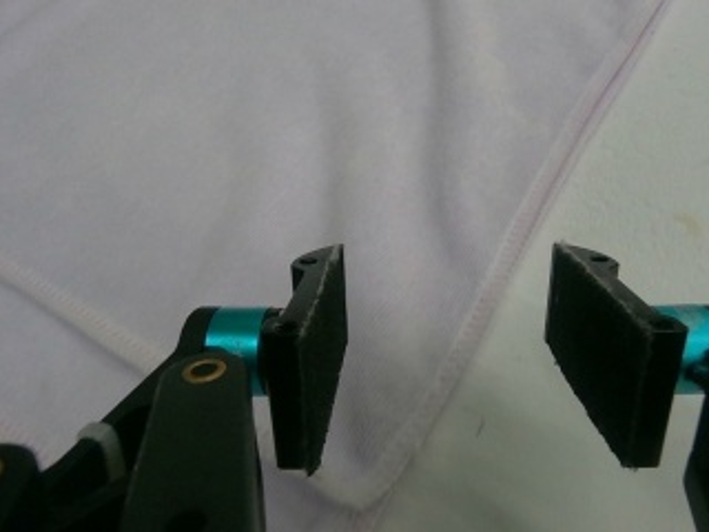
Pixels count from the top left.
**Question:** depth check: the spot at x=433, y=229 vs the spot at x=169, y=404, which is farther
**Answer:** The spot at x=433, y=229 is deeper.

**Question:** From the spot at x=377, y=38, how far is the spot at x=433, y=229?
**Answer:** Roughly 5.1 inches.

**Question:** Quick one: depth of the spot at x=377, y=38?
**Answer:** Around 9.5 inches.

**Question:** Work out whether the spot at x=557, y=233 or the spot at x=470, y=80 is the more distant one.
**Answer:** The spot at x=470, y=80 is more distant.

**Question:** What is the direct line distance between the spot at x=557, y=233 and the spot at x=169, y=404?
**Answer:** About 5.2 inches, straight-line.

